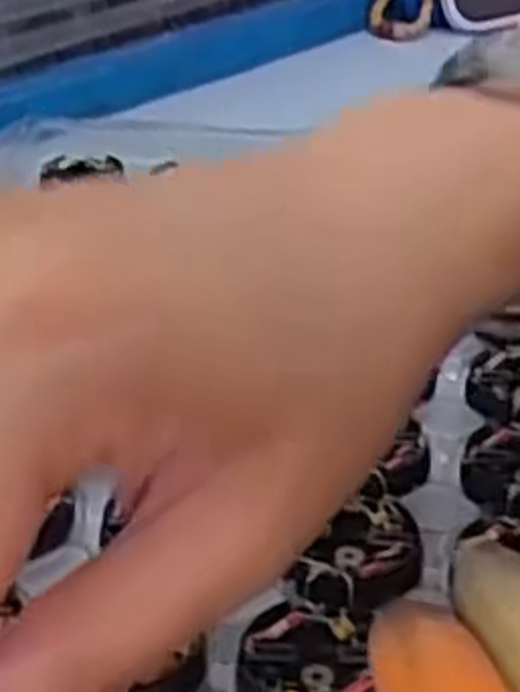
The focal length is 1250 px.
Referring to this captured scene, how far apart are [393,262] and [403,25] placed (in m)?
0.466

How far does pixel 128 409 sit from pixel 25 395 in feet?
0.047

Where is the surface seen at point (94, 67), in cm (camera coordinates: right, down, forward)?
(-7.2, -12.1, 54.4)

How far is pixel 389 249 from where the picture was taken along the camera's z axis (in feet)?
0.701

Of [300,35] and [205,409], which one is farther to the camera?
[300,35]

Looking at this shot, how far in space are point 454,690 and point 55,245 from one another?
85mm

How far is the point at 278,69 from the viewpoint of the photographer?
60.6 cm

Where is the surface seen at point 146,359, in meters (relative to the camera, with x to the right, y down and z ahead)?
(-0.016, 0.002, 0.173)

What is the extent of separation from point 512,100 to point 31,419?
0.117 metres

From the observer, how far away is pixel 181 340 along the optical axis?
17.6 cm

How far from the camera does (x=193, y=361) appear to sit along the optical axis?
0.177 m

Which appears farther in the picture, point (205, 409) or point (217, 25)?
point (217, 25)

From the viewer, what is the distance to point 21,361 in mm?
166

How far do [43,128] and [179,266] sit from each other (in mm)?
317

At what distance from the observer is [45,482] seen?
0.558 ft

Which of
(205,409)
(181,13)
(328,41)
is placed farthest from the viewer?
(328,41)

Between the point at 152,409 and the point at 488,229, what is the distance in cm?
7.9

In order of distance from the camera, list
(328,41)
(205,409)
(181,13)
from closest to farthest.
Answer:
(205,409)
(181,13)
(328,41)

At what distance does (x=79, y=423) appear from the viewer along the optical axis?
169 mm

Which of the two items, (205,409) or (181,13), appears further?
(181,13)

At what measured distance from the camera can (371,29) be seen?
0.647 meters

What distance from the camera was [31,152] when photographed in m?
0.483

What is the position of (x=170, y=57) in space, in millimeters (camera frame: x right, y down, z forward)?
(-41, -131, 570)
